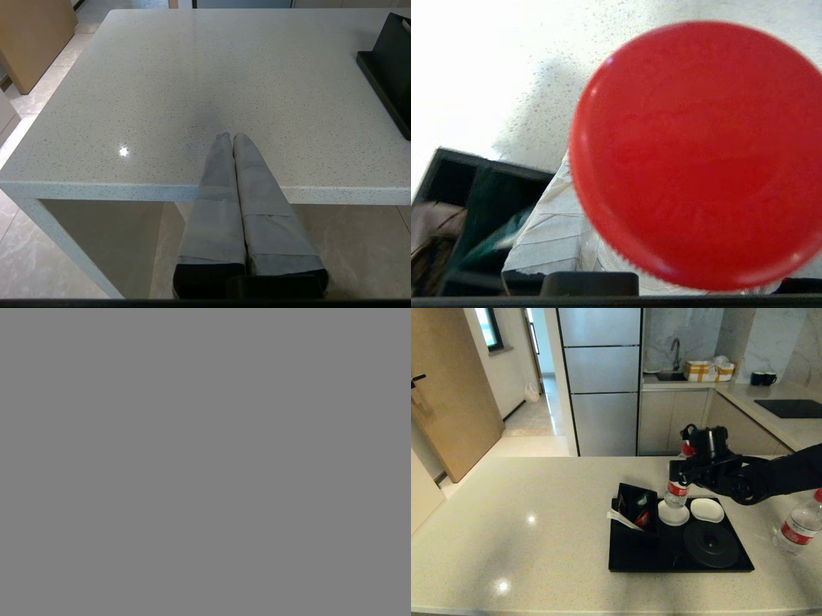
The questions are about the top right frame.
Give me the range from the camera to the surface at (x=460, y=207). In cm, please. 21.3
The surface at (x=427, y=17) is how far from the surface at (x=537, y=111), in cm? 20.8
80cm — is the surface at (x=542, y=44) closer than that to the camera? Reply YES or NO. YES
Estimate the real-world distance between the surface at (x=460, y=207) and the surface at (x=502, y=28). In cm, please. 23.0
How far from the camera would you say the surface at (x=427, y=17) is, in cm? 36.0
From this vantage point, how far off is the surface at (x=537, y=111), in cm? 29.7
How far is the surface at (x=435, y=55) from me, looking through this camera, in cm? 33.8
